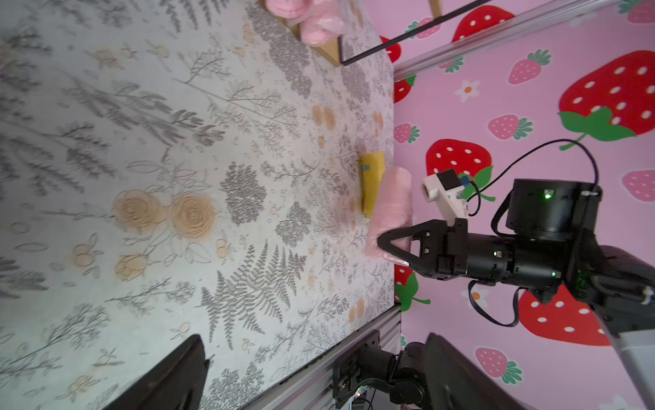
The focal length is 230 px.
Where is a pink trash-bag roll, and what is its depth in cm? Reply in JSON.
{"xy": [392, 211], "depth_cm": 34.0}
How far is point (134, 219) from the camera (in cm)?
16.9
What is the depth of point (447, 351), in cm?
8.0
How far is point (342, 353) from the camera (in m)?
0.403
